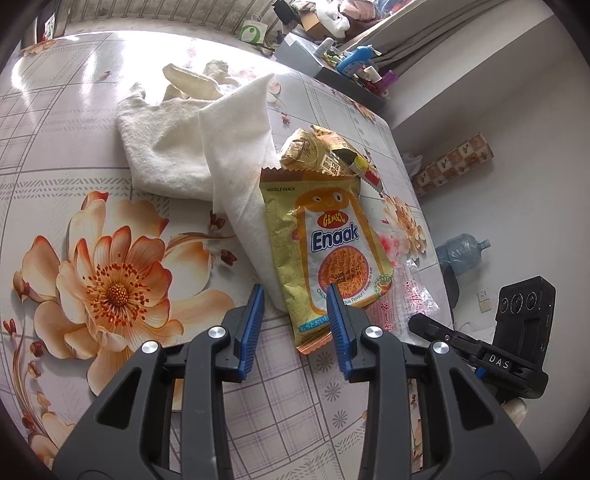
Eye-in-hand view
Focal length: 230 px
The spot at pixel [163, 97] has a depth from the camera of 14.2 centimeters.
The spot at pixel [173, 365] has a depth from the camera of 6.4 centimeters.
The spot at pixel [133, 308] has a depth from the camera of 8.7 centimeters.
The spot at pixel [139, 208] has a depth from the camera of 10.8 centimeters.
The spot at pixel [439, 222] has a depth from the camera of 151.5 centimeters.
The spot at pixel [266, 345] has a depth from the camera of 12.1 centimeters.
